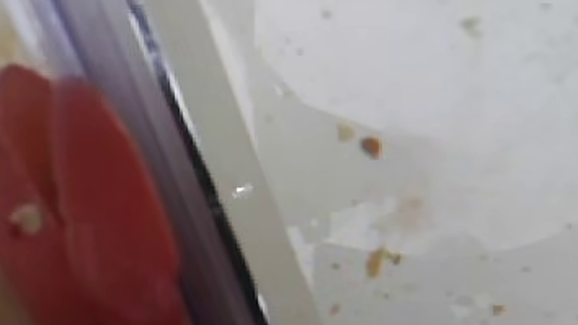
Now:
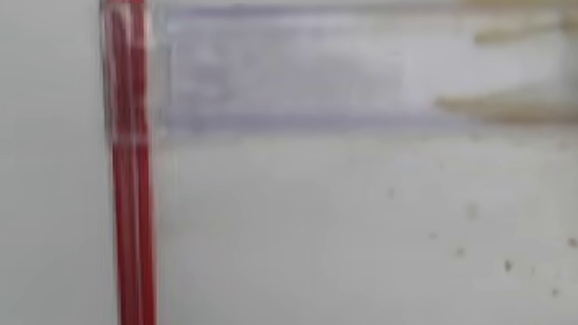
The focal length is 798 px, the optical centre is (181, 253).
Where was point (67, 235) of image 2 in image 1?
out of view
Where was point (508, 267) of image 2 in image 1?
out of view
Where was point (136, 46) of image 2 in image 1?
out of view
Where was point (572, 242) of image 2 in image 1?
out of view
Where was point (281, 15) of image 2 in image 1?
out of view
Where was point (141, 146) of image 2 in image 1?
out of view
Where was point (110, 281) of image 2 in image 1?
out of view
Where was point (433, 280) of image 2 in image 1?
out of view
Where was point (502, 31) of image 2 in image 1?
out of view
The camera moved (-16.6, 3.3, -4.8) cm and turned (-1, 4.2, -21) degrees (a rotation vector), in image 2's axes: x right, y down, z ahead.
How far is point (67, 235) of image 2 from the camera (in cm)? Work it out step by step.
In image 1: out of view, so can't triangulate
Depth by eye ≈ 23.4 cm
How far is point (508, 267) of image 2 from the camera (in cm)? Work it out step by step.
In image 1: out of view, so can't triangulate
Depth by eye ≈ 22.8 cm
